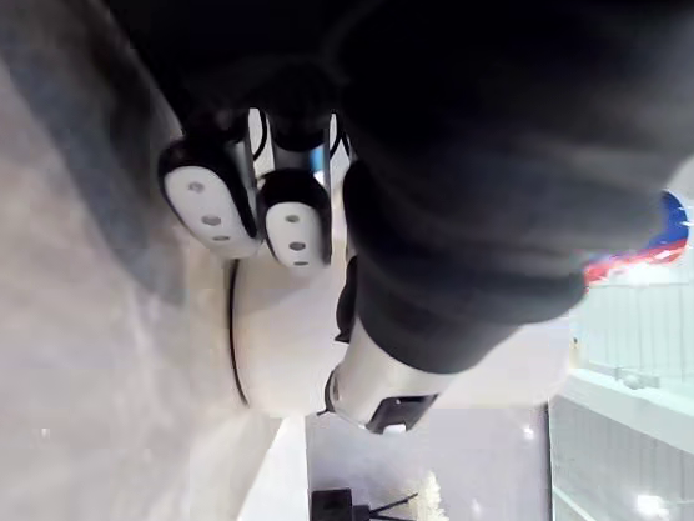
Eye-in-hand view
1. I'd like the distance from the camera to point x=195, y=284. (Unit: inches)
Roughly 5.4 inches.
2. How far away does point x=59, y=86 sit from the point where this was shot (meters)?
About 0.075 meters.
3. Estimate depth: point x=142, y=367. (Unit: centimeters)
It's 9.7 centimeters away.
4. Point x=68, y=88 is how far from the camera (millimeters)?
About 77 millimeters from the camera.
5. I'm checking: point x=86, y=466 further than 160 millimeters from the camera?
No.
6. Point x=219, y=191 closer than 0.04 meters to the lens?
No.
